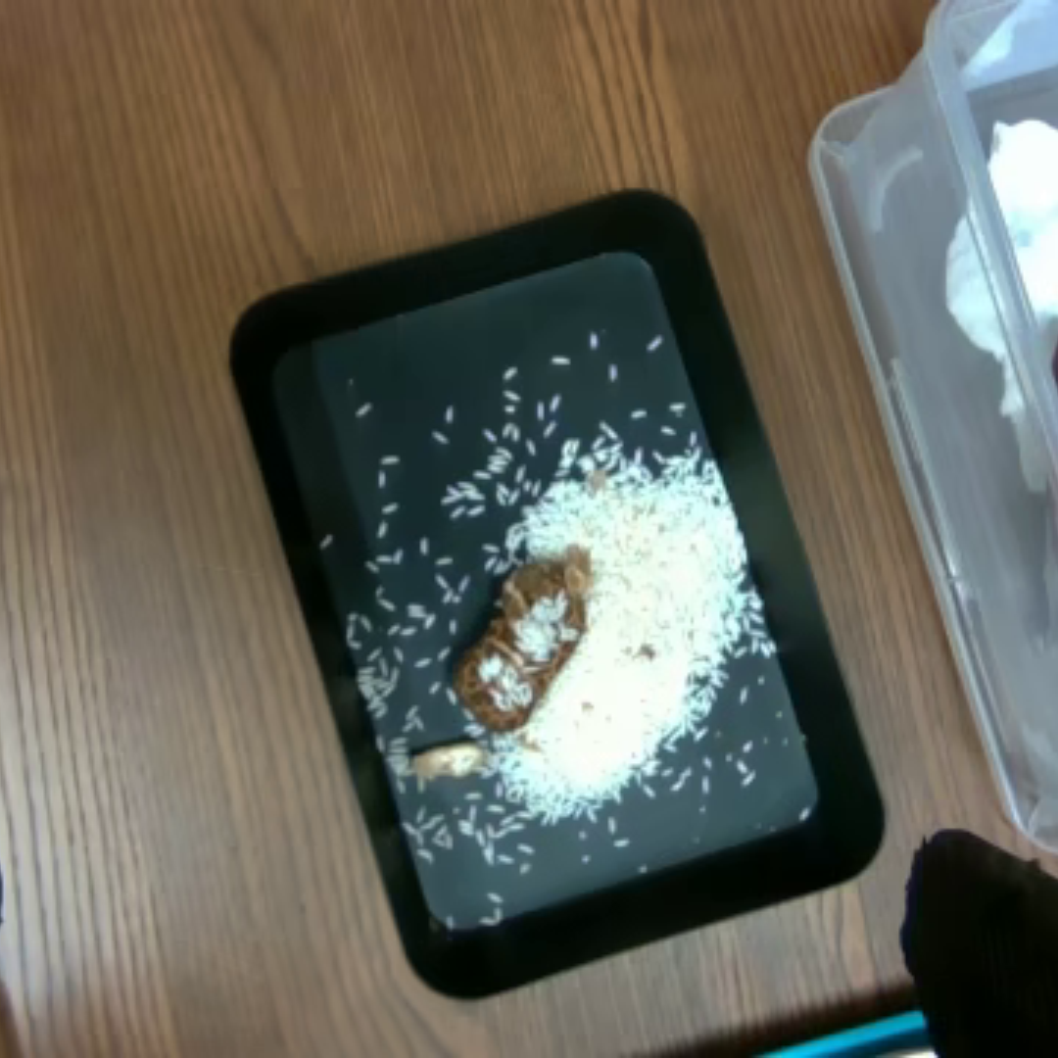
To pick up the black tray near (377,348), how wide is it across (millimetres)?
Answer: 199 mm wide.
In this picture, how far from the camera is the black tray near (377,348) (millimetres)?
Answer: The depth is 396 mm.
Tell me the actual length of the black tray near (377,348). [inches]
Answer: That's around 11.3 in.
